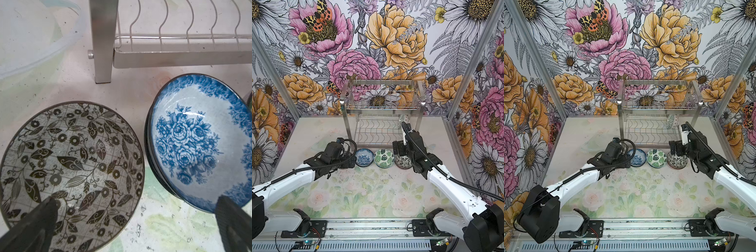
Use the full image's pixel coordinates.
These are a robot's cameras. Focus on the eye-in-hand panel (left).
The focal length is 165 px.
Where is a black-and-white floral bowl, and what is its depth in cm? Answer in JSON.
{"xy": [72, 175], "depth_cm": 18.1}
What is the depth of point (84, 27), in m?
0.236
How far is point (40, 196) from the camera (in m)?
0.158
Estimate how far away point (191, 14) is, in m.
0.278
